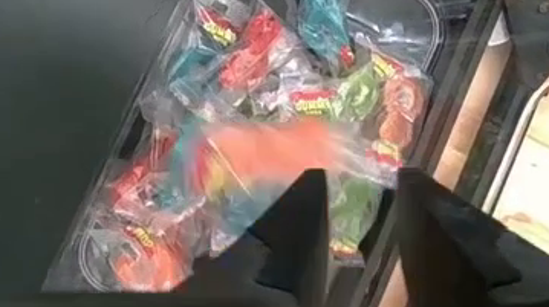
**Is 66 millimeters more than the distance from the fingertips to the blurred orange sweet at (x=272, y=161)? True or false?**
False.

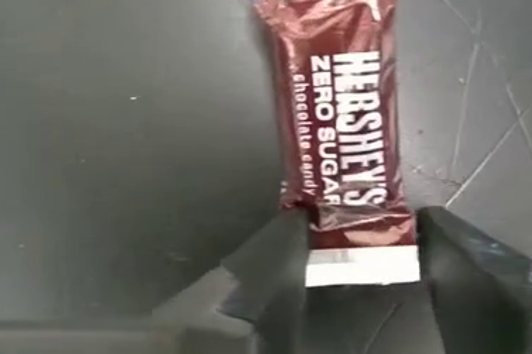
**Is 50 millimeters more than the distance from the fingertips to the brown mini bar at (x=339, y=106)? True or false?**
True.

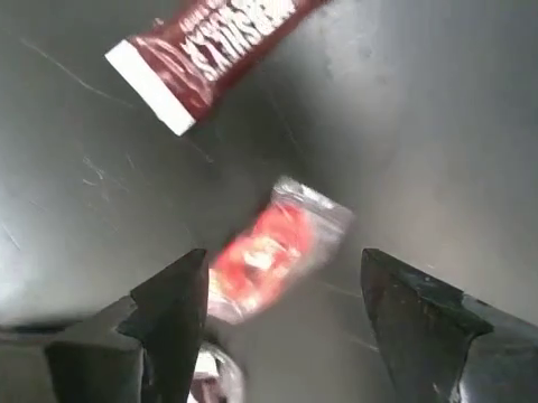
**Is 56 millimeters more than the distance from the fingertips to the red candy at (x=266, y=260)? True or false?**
True.

